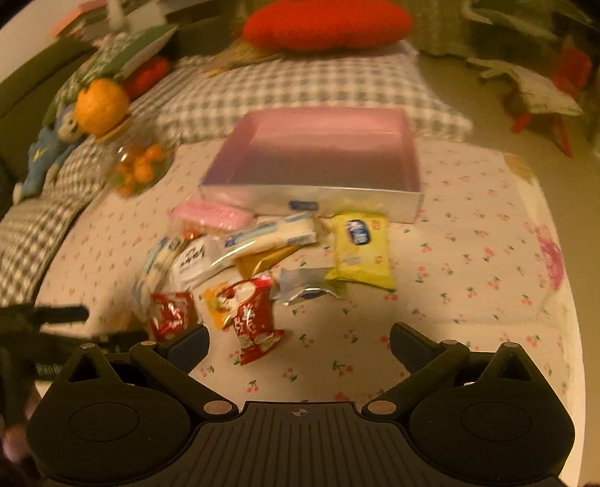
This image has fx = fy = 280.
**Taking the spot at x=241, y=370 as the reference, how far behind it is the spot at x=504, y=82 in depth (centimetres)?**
Approx. 92.5 centimetres.

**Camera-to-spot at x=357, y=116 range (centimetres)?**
Approx. 39.0 centimetres.

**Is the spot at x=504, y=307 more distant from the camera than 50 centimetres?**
No.

